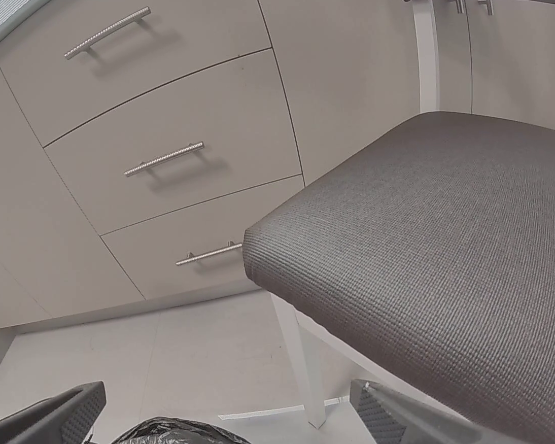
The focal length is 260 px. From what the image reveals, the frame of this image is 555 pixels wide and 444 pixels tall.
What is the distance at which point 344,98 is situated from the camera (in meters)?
0.44

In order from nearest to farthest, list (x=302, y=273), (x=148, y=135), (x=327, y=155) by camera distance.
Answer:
(x=302, y=273) < (x=148, y=135) < (x=327, y=155)

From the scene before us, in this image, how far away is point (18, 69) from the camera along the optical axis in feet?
0.93

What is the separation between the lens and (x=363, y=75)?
0.42 m

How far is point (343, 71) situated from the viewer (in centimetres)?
41.1

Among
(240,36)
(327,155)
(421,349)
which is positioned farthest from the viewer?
(327,155)

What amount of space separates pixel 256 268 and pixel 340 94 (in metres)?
0.38

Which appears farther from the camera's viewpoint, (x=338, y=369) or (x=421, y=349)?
(x=338, y=369)

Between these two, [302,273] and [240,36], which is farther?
[240,36]

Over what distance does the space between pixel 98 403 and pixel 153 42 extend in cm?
45.1

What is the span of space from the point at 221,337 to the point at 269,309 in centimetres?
14.7

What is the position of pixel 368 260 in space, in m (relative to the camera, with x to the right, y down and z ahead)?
(0.044, 0.018, 0.126)

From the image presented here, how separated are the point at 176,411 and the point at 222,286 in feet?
1.14

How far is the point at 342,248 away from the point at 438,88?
1.204ft

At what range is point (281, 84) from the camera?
40.8 cm

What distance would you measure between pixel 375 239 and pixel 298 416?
469 millimetres

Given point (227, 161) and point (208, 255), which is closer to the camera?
point (227, 161)

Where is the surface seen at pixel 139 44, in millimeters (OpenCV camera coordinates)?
(-195, -281, 329)

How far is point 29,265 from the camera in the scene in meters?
0.49

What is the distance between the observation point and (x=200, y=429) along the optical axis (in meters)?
0.26

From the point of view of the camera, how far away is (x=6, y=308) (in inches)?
21.65

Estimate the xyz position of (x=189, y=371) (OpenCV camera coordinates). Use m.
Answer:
(-0.201, 0.358, 0.542)

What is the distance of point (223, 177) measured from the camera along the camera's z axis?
477 millimetres
